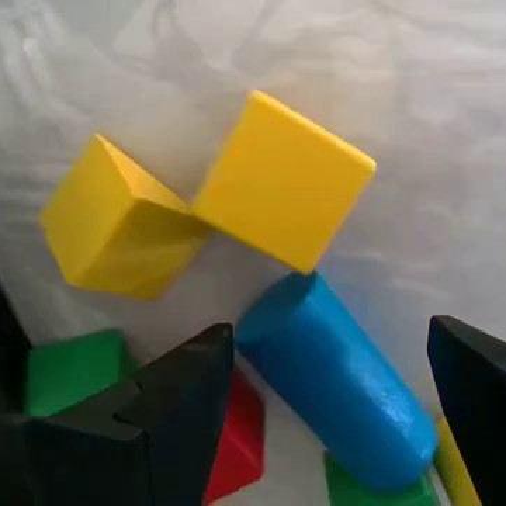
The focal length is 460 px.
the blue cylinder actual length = 7 centimeters
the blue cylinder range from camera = 11 centimeters
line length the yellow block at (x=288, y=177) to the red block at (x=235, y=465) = 8 centimeters
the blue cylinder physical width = 3 centimeters
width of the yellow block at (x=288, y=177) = 3 centimeters
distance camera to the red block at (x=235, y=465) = 12 centimeters
